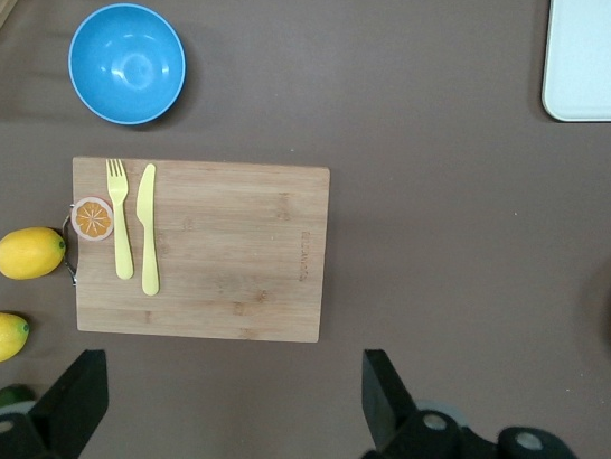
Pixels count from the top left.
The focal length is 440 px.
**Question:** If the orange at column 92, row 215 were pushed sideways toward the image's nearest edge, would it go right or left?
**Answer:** left

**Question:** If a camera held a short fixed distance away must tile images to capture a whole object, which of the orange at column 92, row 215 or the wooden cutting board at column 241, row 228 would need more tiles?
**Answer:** the wooden cutting board

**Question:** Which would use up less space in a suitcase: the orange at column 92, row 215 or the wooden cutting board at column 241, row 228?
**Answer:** the orange

